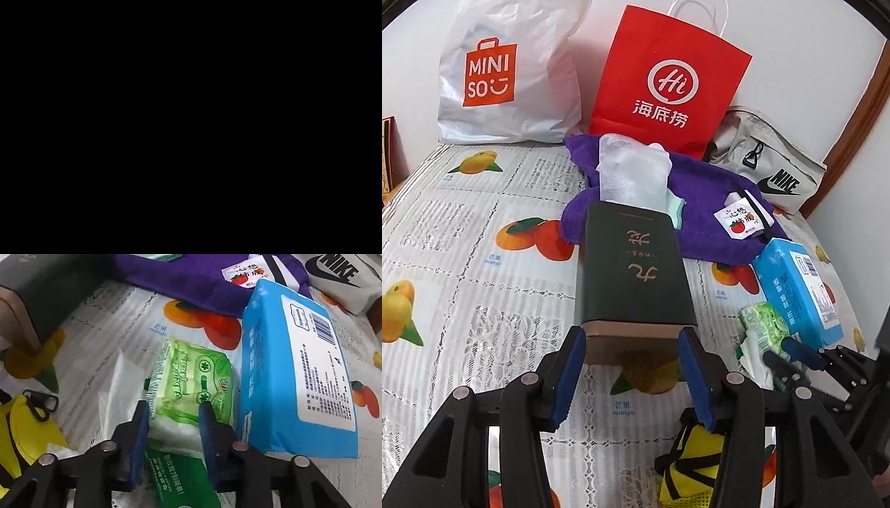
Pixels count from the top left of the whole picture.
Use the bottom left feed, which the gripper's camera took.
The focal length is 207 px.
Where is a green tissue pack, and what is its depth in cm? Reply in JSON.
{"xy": [190, 381], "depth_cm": 12.9}
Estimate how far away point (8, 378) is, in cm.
13.0
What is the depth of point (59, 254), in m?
0.138
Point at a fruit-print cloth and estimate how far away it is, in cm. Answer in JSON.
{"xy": [116, 314], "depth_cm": 19.3}
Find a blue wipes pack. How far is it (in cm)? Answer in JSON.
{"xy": [297, 374], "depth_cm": 11.1}
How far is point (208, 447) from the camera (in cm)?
8.5
